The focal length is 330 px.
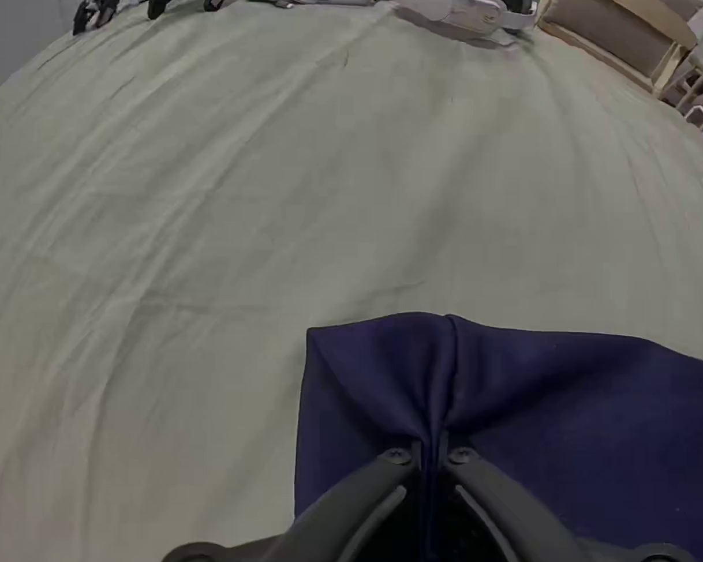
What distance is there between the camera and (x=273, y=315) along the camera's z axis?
126mm

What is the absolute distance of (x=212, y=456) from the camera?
0.099 m

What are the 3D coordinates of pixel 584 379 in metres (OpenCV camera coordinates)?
(0.097, 0.042, 0.110)

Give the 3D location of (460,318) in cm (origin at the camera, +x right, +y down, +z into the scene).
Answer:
(4.2, 1.5, 12.3)

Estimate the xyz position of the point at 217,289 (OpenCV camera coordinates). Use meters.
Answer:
(-0.055, 0.003, 0.131)

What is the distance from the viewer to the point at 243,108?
19.8cm

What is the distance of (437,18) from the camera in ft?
1.040

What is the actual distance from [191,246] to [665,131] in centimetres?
62.6

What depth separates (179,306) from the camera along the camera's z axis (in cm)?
12.6

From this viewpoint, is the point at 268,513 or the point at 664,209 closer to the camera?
the point at 268,513

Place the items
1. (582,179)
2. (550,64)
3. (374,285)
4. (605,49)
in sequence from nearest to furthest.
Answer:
1. (374,285)
2. (582,179)
3. (550,64)
4. (605,49)

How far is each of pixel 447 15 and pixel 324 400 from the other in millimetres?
434

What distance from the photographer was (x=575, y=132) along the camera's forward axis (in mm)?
227

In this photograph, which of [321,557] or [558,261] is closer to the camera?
[321,557]

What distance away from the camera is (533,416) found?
0.353 ft

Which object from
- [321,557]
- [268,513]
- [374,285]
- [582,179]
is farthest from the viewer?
[582,179]

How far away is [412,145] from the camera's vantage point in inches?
7.27

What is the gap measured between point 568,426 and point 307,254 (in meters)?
0.132

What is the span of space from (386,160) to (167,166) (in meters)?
0.127

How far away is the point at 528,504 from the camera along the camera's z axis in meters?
0.057

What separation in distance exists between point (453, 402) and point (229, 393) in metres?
0.080

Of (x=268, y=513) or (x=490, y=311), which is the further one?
(x=490, y=311)

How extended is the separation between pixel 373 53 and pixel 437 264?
23.7 centimetres
